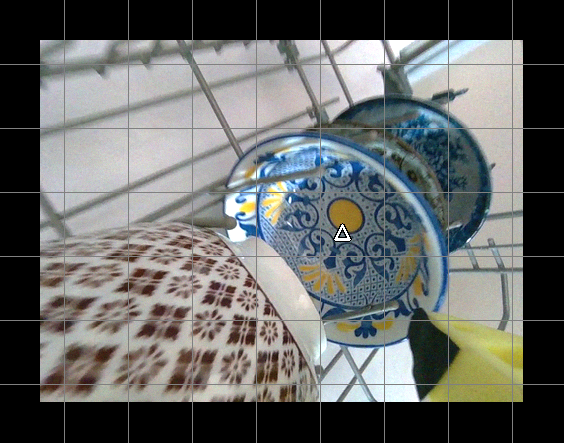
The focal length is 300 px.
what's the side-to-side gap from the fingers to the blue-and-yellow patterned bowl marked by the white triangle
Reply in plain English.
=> Just about 3.8 centimetres right.
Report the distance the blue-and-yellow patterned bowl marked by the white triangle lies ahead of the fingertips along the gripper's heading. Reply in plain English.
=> Estimated 9.9 centimetres.
